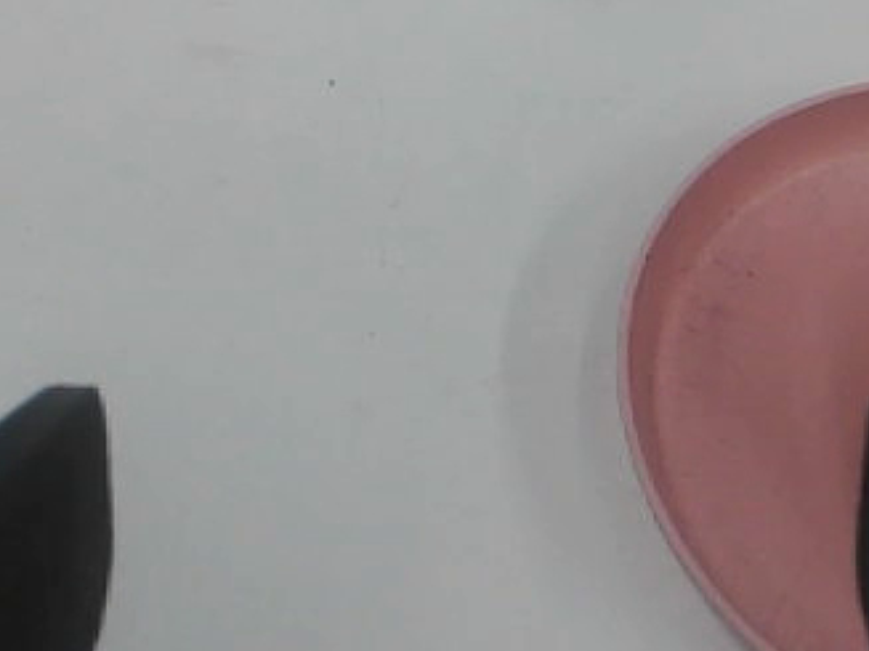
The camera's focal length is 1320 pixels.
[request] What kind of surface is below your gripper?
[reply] A plain, whitish flat surface.
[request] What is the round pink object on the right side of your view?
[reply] It looks like a shallow pink plate or dish with a raised rim.
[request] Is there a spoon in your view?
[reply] No, there is no spoon in view.
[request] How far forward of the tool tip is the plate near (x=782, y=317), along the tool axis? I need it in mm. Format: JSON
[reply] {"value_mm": 248}
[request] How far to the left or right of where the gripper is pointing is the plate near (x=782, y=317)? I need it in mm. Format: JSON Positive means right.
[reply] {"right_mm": 93}
